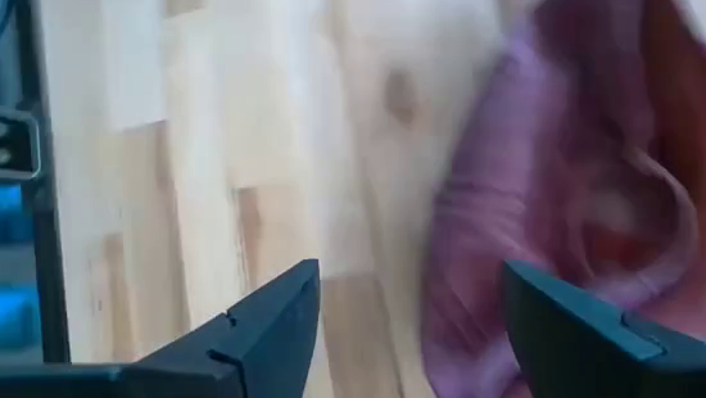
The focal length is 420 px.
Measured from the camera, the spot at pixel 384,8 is 25.2 cm away.
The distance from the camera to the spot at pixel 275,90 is 26.6 cm.
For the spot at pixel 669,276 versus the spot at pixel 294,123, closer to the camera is the spot at pixel 669,276.
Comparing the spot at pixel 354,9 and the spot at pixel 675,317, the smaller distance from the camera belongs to the spot at pixel 675,317.
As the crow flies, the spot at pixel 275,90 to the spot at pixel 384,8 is 8.4 cm.
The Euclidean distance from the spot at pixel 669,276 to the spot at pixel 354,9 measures 22.7 cm.
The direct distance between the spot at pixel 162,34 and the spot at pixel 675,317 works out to 34.6 cm.
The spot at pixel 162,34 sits 29.0 cm from the camera.
